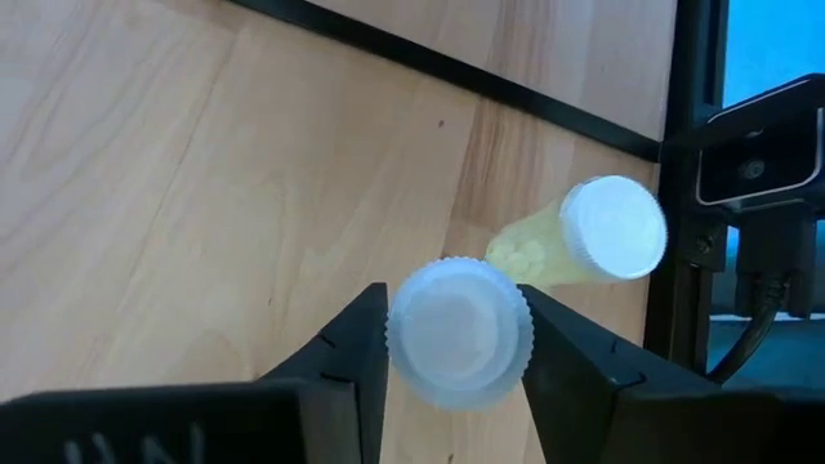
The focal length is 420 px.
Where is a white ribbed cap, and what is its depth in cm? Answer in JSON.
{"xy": [611, 214], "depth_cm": 10.5}
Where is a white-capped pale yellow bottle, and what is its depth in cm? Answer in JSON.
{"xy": [594, 239], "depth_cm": 10.3}
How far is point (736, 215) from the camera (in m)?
0.165
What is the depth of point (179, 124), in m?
0.142
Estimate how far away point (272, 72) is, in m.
0.154
